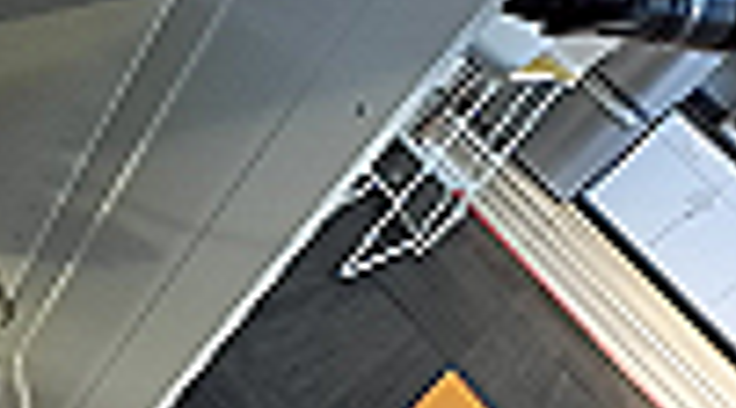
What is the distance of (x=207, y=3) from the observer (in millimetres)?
740

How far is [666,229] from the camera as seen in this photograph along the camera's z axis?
13.863 feet

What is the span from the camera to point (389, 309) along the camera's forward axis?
2.065 metres

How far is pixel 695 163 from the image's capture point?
418.5 centimetres

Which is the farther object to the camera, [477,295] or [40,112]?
[477,295]

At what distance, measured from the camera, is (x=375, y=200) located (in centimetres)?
254.1

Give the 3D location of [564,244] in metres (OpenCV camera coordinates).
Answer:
(1.088, 0.223, 3.573)

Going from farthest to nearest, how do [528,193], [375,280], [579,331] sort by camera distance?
1. [528,193]
2. [579,331]
3. [375,280]

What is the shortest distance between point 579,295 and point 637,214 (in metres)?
1.460

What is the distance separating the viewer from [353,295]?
2.000 m

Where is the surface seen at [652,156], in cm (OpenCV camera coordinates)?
(190.5, -31.6, 434.4)

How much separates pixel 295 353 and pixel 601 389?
1.492 m

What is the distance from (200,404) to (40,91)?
733 millimetres

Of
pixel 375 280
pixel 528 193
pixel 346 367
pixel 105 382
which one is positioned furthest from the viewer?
pixel 528 193

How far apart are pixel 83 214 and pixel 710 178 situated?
413.7 centimetres

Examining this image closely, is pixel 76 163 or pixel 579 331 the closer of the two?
pixel 76 163

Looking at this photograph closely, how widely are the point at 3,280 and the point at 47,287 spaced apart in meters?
0.146

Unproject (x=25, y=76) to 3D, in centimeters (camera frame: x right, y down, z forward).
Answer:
(-47.2, -17.5, 93.5)

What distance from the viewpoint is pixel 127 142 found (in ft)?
2.745

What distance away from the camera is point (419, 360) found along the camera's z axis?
1.958 m

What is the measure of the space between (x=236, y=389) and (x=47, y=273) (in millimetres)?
615

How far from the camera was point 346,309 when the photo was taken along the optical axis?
1.922 metres

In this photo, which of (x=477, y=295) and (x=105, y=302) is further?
(x=477, y=295)
